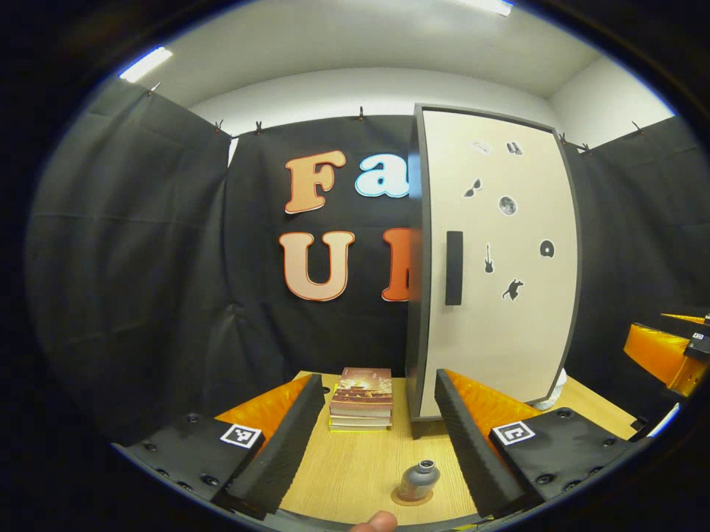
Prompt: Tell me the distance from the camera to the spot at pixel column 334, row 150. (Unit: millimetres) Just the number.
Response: 1018

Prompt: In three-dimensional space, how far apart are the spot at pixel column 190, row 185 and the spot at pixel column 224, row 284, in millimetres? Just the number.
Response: 531

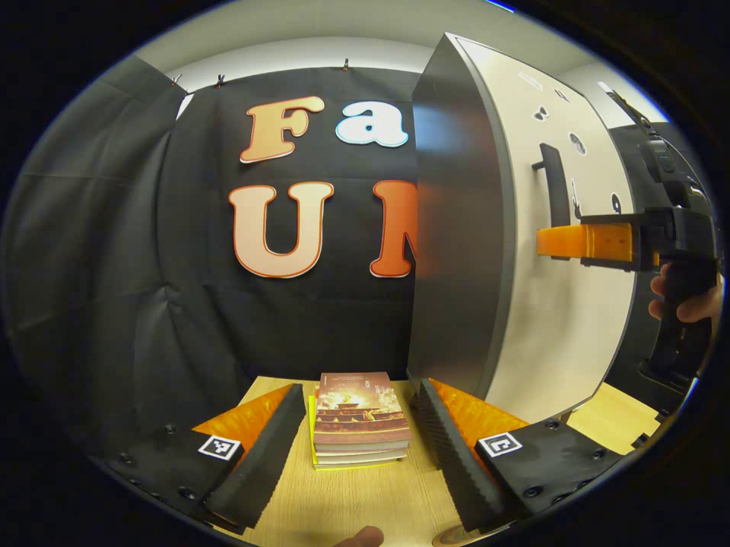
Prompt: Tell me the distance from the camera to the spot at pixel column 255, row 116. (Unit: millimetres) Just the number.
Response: 653

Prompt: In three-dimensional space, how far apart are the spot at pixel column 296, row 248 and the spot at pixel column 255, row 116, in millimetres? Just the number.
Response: 614

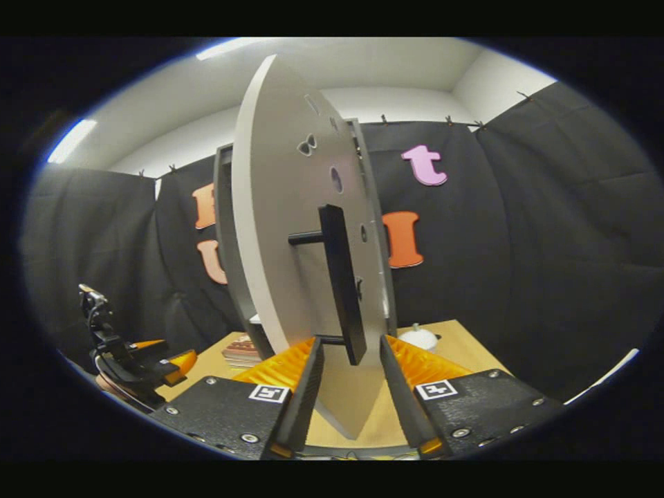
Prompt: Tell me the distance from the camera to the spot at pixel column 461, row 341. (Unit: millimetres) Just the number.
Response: 678

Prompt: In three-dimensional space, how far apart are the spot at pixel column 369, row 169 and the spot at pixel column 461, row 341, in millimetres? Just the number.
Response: 771

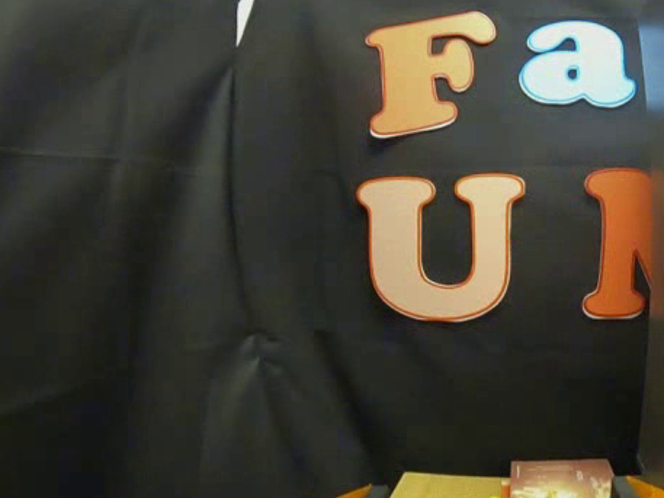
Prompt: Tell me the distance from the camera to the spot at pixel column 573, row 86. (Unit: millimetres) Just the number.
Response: 820

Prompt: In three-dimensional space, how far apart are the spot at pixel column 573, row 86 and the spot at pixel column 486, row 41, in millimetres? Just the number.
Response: 230

